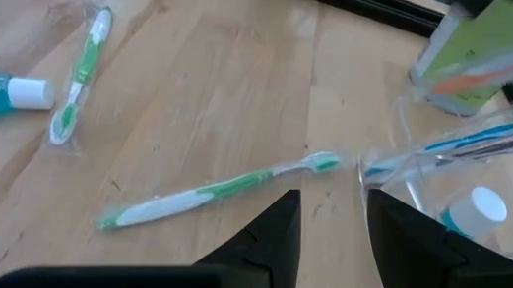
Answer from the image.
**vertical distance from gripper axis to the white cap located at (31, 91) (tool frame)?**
Up: 1.4 centimeters.

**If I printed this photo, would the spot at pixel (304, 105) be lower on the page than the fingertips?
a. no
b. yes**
a.

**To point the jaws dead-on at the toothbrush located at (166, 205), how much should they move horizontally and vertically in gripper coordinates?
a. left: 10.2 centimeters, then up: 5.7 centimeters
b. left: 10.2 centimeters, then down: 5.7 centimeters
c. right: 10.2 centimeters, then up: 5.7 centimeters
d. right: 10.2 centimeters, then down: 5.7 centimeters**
b.

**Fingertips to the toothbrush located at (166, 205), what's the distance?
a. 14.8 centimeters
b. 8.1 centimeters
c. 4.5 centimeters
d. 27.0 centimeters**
a.

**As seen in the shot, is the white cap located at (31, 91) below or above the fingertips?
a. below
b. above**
b.

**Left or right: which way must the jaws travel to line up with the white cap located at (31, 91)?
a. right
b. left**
b.

